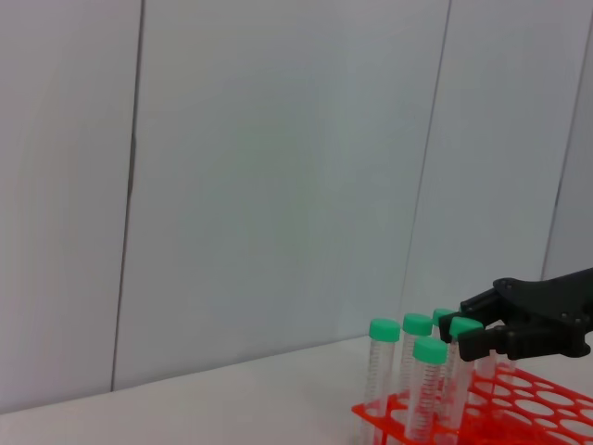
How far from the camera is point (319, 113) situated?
59.4cm

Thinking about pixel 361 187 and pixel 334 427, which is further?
pixel 361 187

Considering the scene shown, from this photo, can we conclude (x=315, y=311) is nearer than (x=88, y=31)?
No

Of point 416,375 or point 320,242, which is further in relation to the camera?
point 320,242

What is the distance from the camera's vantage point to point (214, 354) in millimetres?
572

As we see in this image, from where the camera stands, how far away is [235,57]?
517 millimetres

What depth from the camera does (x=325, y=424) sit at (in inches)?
19.13

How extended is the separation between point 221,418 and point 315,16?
0.389 m

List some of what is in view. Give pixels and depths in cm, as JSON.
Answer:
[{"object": "rack", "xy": [520, 416], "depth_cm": 46.5}]

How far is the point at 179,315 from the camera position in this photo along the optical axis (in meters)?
0.536

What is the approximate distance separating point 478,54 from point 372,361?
1.667 feet

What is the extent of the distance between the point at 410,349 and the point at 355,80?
0.320 meters

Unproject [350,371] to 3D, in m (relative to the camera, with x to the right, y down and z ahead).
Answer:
(0.064, 0.157, 0.605)

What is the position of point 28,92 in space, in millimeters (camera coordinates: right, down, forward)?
(-191, -97, 415)

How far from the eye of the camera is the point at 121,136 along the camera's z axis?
46.4cm

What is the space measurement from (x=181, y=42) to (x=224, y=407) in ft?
1.034

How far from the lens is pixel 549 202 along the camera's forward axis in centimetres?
95.7

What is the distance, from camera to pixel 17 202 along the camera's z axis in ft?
1.397
